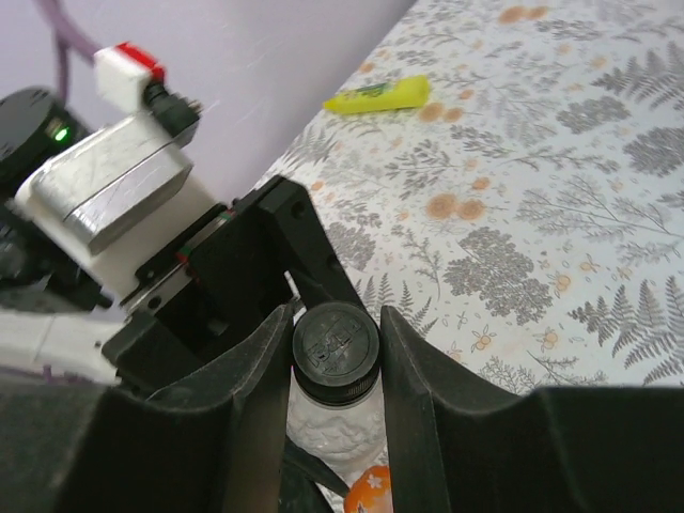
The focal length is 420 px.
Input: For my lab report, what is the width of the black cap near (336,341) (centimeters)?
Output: About 2.6 centimeters
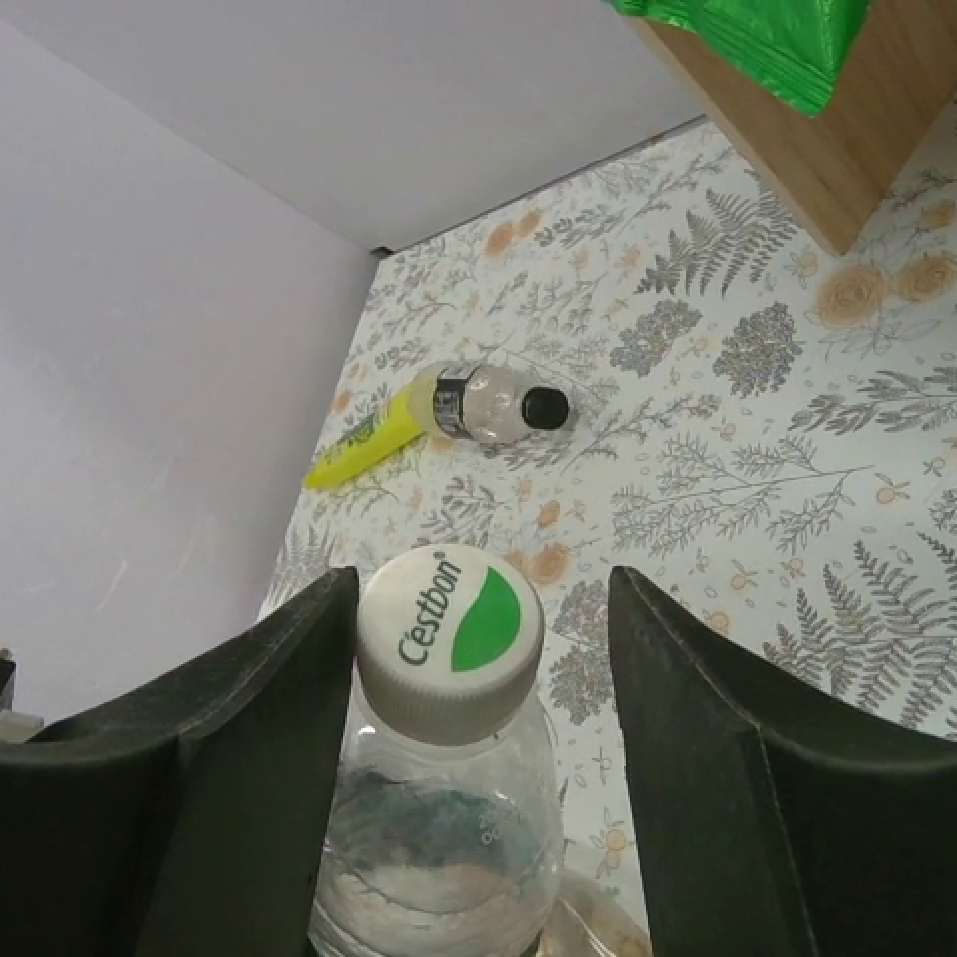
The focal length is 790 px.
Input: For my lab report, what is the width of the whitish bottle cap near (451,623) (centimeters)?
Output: About 3.0 centimeters
